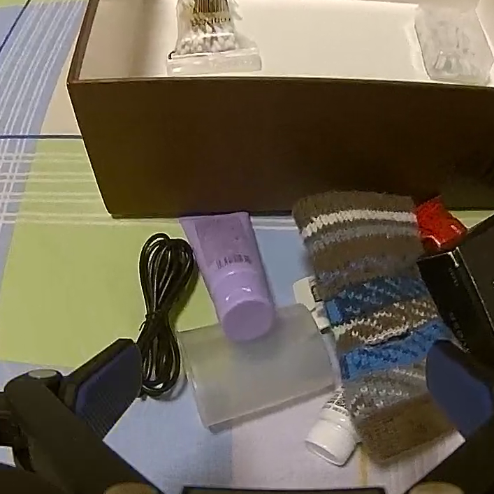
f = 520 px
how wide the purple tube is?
3.2 cm.
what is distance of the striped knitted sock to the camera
26.6 cm.
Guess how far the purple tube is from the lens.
29.2 cm.
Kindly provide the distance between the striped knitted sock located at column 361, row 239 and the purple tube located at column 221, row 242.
7.9 cm.
